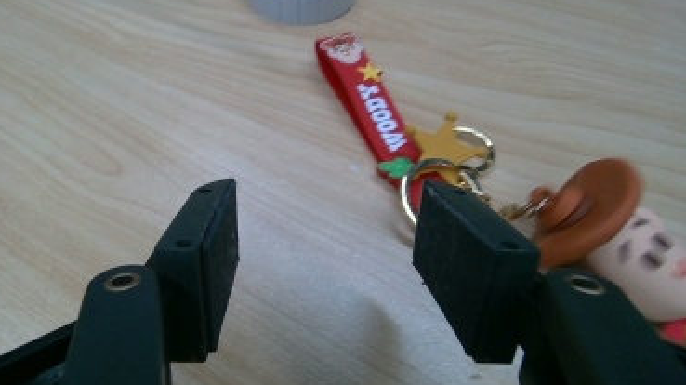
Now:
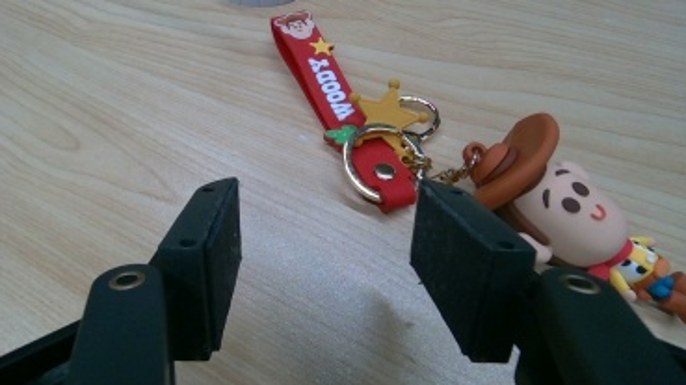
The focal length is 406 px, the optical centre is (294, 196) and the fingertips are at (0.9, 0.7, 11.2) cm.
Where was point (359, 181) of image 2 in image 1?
[415, 218]
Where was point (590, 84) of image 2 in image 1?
[644, 118]
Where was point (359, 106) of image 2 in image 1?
[415, 139]
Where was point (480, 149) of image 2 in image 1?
[550, 193]
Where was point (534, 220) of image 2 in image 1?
[608, 274]
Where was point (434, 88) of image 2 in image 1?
[484, 118]
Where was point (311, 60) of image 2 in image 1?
[360, 86]
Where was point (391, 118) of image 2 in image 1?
[448, 152]
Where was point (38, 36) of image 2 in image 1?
[74, 50]
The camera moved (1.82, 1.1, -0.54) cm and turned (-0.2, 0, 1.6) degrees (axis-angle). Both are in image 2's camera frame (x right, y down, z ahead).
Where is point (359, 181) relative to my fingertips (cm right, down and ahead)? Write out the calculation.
Match in image 1: (415, 218)
Lens distortion: small
With the camera's turn undone = (415, 218) rotated by (0.2, 0, -1.6) degrees = (416, 213)
Disparity in x = 416 − 359 = 57 px
Pixels from centre = 416 − 294 = 122 px
Depth = (focal length × move right − pixels from centre × move ahead) / disparity = (406 × 1.82 − 122 × (-0.54)) / 57 = (738.92 − (-65.88)) / 57 = 804.8 / 57 = 14.1 cm
Right of the camera = (x − centre x) × depth / focal length = (359 − 294) × 14.1 / 406 = 2.3 cm
Down from the camera = (y − centre y) × depth / focal length = (181 − 196) × 14.1 / 406 = -0.5 cm
Offset = (right, down, depth) − fingertips = (2.3, -0.5, 14.1) − (0.9, 0.7, 11.2) = (1.4, -1.2, 2.9) cm
Would the fingertips close on that exact spot? no
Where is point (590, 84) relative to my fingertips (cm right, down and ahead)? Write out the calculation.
Match in image 1: (644, 118)
Lens distortion: small
With the camera's turn undone = (644, 118) rotated by (0.2, 0, -1.6) degrees = (642, 107)
Disparity in x = 642 − 590 = 52 px
Pixels from centre = 642 − 294 = 348 px
Depth = (focal length × move right − pixels from centre × move ahead) / disparity = (406 × 1.82 − 348 × (-0.54)) / 52 = (738.92 − (-187.92)) / 52 = 926.84 / 52 = 17.8 cm
Right of the camera ≈ 13.1 cm
Down from the camera ≈ -5.0 cm
Offset = (right, down, depth) − fingertips = (13.1, -5.0, 17.8) − (0.9, 0.7, 11.2) = (12.2, -5.7, 6.6) cm
Would the fingertips close on that exact spot? no
